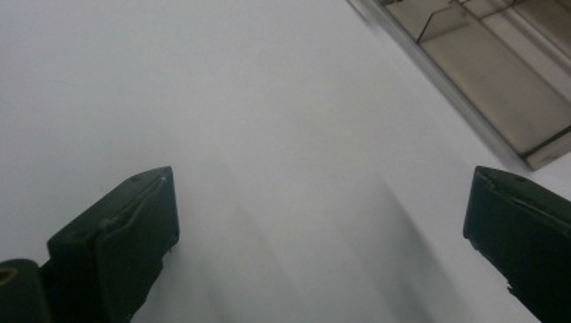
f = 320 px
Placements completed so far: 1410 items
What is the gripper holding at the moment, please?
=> Nothing that can be seen.
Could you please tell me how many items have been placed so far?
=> So far, 1410 items have been placed.
Can you tell how far the point at x=495, y=74 is from the camera (mm)? Roughly is fine.
=> 158 millimetres
From the camera, how far is pixel x=50, y=83 (mm)? Roughly is fine.
=> 140 millimetres
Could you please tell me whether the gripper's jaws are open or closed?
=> The gripper's jaws are open, with a wide gap between them.
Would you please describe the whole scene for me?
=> The view shows a plain, pale surface with soft shadows across it. A metallic, tray-like object with thin dark lines or wires is partly visible in the upper right corner. Dark gripper jaws appear at the lower left and right edges.
